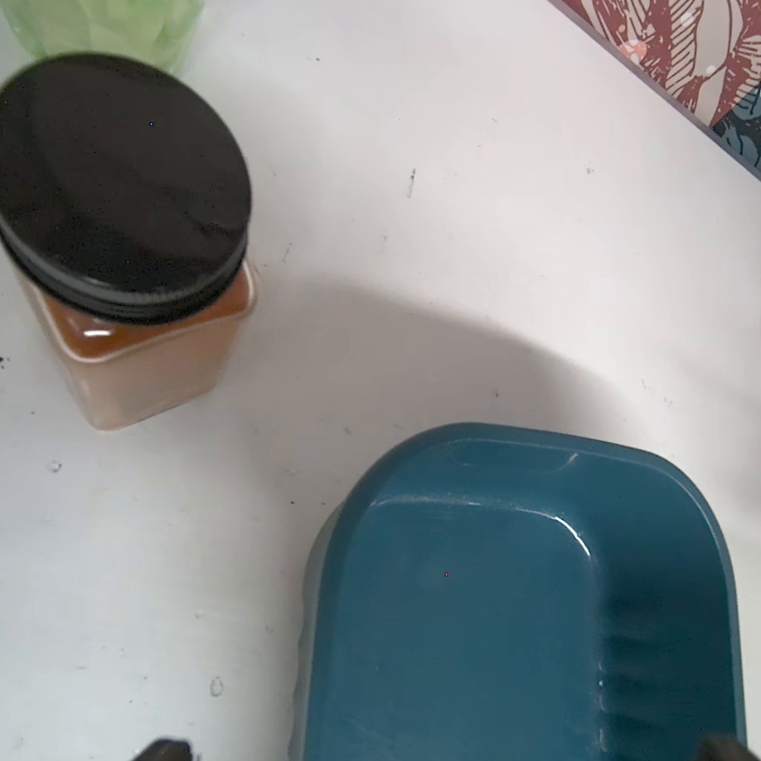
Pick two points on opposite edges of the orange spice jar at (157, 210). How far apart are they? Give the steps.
Physical size ≈ 4.4 cm
Endpoints: (17, 276), (246, 169)
Size in pixels = √((246 − 17)² + (276 − 169)²) = 253 px
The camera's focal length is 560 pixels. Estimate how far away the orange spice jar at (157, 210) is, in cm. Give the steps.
Depth = focal length × physical size / size in pixels = 560 × 4.4 / 253 = 9.7 cm
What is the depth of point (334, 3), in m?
0.25
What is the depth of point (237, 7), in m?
0.23
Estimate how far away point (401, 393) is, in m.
0.23
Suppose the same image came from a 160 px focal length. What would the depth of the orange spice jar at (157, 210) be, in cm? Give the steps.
Depth = focal length × physical size / size in pixels = 160 × 4.4 / 253 = 2.8 cm
